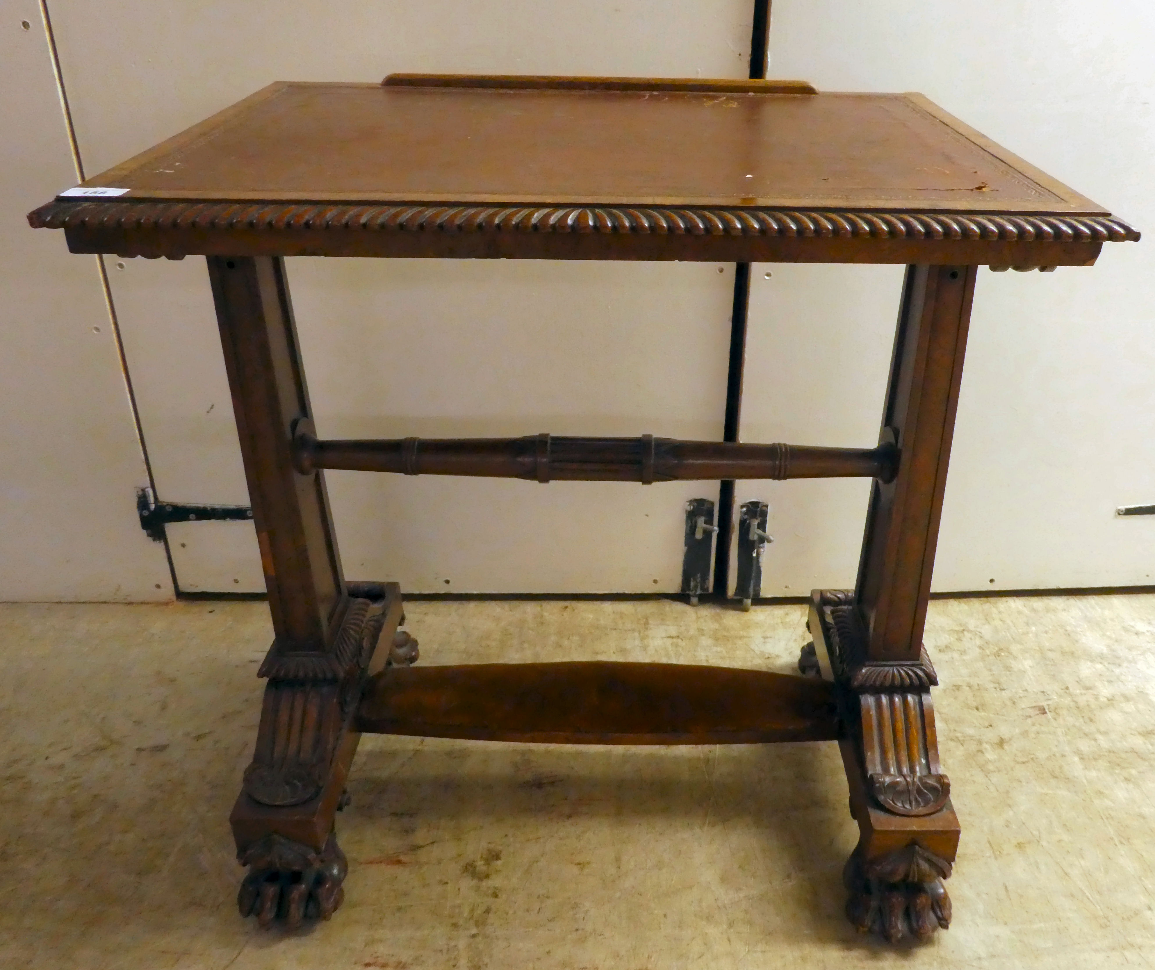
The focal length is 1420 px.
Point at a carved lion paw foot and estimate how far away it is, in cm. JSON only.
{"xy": [291, 881], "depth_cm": 129.5}
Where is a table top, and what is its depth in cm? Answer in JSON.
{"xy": [575, 172], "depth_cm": 109.4}
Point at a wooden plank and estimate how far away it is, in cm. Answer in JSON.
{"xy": [597, 702], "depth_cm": 138.4}
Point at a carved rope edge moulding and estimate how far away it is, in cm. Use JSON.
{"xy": [594, 217], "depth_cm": 101.7}
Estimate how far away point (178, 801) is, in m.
1.436
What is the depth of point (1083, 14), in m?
1.465
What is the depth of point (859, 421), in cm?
164.2
